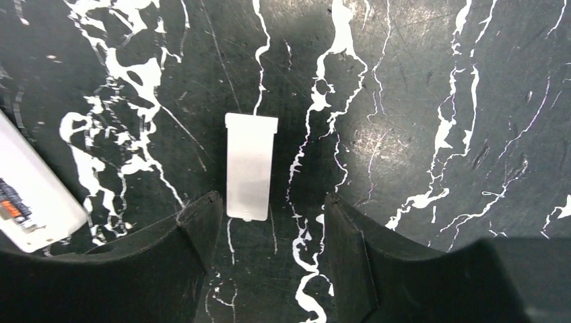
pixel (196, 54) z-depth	5.5 inches
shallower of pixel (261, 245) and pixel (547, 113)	pixel (547, 113)
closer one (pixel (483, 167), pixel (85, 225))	pixel (483, 167)
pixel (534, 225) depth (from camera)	6.5 inches
